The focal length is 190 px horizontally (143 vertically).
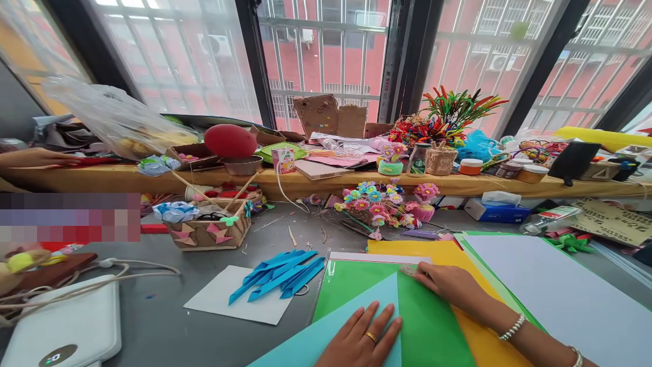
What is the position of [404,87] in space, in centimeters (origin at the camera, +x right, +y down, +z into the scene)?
(39.4, -64.0, 89.9)

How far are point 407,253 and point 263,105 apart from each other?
1112mm

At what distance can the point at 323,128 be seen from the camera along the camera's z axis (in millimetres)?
1069

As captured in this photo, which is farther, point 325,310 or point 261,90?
point 261,90

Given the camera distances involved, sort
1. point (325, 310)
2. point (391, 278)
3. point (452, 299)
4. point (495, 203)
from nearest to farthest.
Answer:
point (452, 299) → point (325, 310) → point (391, 278) → point (495, 203)

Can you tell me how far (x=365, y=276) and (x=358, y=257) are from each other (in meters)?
0.05

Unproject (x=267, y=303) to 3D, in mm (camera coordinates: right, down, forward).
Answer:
(-87, 243, 296)

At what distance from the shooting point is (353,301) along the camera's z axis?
276mm

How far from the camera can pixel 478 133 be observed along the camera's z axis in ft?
2.00

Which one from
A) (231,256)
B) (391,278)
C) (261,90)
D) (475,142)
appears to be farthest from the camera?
(261,90)

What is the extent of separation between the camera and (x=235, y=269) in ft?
1.20

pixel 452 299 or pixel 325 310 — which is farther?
pixel 325 310

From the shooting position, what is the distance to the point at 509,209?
1.463 feet

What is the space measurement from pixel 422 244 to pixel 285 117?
113.6 cm

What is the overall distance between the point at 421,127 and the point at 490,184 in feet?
1.39

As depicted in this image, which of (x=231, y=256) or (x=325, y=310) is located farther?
(x=231, y=256)

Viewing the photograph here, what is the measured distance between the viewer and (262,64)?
0.97 meters

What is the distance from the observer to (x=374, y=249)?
0.38 meters

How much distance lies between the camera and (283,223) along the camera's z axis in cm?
50.5

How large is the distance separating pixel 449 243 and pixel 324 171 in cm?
39.5

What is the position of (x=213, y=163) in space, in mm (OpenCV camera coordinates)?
(-331, -79, 645)

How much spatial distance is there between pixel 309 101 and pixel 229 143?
663 millimetres

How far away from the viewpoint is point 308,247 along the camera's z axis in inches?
16.28
